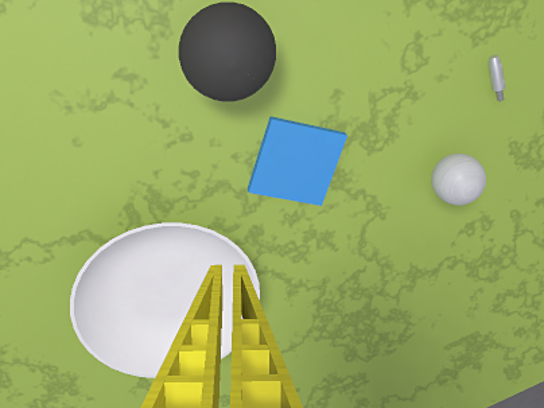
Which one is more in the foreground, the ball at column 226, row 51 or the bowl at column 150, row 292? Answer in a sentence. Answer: The ball is in front.
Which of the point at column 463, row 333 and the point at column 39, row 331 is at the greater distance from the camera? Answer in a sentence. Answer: The more distant is the point at column 463, row 333.
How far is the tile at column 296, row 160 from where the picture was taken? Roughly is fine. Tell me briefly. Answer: Maybe 51 cm.
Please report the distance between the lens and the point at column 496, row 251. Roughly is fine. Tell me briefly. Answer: Looks like 61 cm.
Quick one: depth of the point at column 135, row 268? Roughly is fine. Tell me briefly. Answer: About 53 cm.
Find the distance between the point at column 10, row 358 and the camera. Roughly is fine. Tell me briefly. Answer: Roughly 55 cm from the viewpoint.
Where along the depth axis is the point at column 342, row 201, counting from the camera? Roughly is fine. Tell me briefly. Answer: Roughly 55 cm.
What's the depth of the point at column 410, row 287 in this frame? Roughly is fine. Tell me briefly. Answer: 61 cm.
